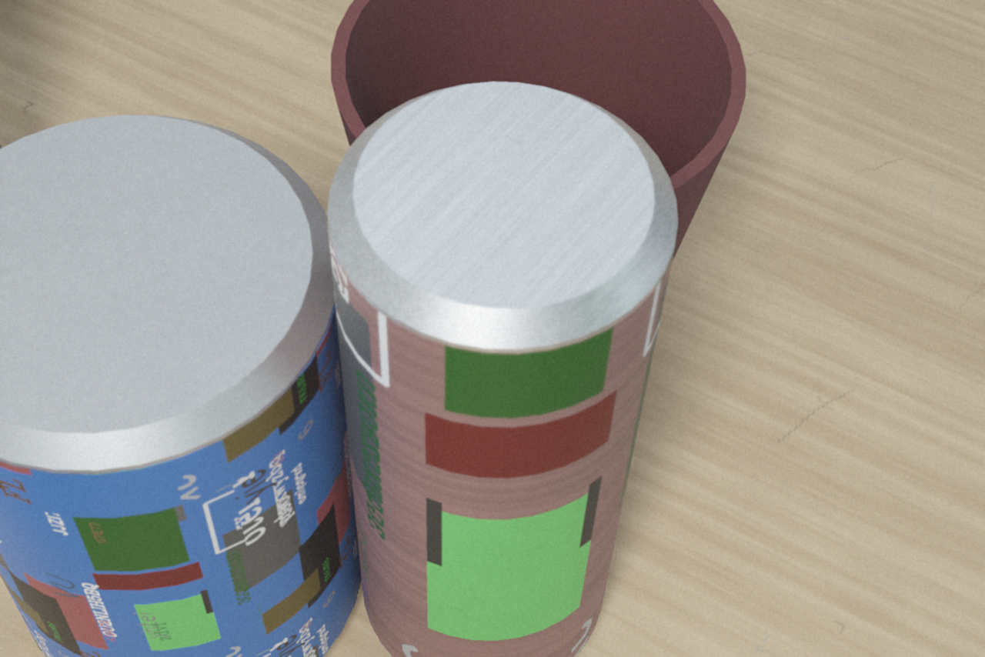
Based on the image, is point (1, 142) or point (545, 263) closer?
point (545, 263)

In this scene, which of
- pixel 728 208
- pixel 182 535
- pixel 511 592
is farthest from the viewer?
pixel 728 208

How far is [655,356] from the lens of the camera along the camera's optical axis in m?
0.37

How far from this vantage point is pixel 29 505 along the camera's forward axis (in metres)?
0.23

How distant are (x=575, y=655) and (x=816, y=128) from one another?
0.581ft

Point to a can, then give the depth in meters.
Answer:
[495, 359], 0.210 meters

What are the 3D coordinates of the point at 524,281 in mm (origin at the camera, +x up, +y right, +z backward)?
(7, 5, -210)

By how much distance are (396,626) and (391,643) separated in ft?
0.04

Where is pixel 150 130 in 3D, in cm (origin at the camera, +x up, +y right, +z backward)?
(3.5, -6.0, -25.8)

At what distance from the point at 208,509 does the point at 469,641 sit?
0.233ft

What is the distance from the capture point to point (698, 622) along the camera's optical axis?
32.6cm

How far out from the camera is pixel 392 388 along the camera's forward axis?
0.23 m

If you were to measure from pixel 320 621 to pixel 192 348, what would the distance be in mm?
90

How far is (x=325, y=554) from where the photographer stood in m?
0.28

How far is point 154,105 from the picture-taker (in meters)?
0.41

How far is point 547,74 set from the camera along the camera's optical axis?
356mm

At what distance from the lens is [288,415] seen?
0.24 metres

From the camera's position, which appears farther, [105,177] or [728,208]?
[728,208]
